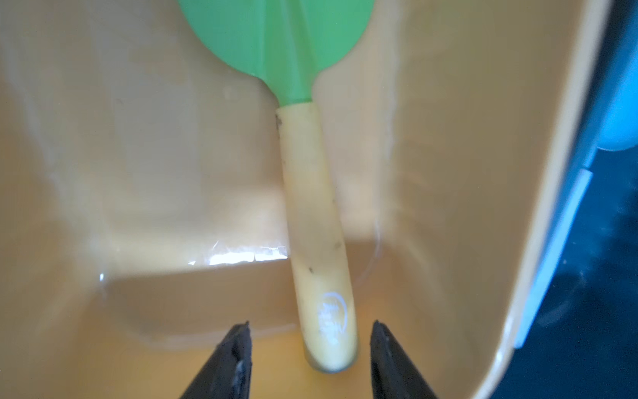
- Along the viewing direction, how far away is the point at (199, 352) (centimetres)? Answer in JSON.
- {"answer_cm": 12.5}
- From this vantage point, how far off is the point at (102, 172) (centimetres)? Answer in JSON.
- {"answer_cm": 9.8}
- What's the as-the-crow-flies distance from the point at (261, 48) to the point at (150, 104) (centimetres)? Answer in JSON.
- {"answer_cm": 4.7}
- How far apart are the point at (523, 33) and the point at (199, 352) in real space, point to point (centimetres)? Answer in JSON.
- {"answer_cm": 16.5}
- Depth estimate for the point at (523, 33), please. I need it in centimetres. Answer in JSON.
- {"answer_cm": 6.5}
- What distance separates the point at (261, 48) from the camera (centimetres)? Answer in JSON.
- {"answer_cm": 8.9}
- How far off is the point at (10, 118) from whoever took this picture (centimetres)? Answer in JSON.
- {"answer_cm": 8.2}
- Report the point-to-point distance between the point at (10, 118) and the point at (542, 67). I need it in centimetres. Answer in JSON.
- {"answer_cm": 15.9}
